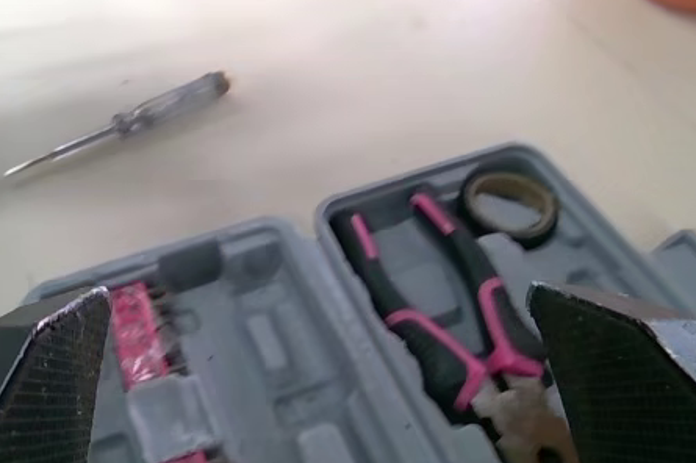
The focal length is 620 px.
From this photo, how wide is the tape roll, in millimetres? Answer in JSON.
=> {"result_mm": 44}
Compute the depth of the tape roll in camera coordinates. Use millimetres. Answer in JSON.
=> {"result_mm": 288}
